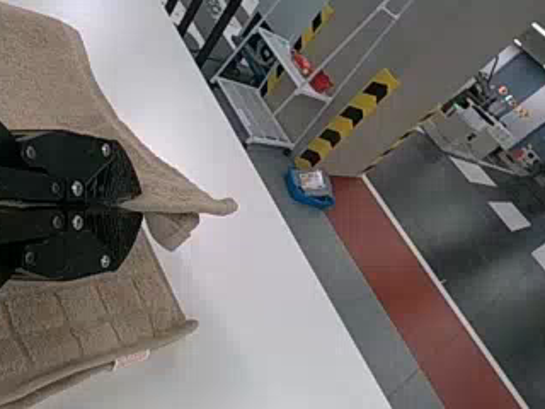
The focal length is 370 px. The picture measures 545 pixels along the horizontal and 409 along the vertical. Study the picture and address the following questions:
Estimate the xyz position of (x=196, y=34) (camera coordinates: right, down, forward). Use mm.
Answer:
(-570, -1273, 2750)

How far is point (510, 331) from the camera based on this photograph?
3.051 metres

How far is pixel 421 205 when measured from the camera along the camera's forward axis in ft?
12.061

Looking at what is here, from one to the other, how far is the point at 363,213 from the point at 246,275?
95.65 inches

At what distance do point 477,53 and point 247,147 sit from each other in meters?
1.490

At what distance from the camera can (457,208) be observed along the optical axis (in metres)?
4.422

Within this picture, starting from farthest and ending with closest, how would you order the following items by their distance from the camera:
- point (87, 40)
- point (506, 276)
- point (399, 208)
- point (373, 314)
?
1. point (506, 276)
2. point (399, 208)
3. point (373, 314)
4. point (87, 40)

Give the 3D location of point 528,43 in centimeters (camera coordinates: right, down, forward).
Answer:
(567.9, -357.0, 820.9)

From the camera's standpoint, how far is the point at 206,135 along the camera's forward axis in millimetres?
507

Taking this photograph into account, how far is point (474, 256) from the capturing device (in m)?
3.681

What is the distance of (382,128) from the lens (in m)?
2.472

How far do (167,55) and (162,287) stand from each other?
1.336 ft

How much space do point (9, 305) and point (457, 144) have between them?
7241mm

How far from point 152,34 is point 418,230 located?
9.830ft

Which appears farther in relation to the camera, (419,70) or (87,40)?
(419,70)

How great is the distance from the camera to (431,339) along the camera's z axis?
2210mm

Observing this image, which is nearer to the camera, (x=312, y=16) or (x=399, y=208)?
(x=312, y=16)

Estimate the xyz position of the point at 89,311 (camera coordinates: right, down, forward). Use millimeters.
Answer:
(-130, 76, 260)

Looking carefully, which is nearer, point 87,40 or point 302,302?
point 302,302

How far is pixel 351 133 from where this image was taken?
232.4cm

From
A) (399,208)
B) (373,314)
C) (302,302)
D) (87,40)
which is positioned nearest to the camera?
(302,302)

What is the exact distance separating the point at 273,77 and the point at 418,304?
5.911ft

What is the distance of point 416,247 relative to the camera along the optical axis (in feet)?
9.575
